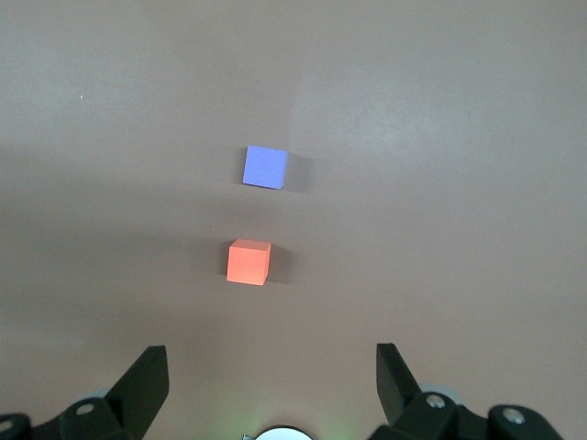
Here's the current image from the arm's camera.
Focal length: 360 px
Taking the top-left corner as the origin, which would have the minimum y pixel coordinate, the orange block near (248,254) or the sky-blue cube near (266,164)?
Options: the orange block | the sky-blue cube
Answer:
the sky-blue cube
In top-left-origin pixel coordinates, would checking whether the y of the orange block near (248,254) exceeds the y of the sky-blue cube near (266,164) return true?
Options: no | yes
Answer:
yes
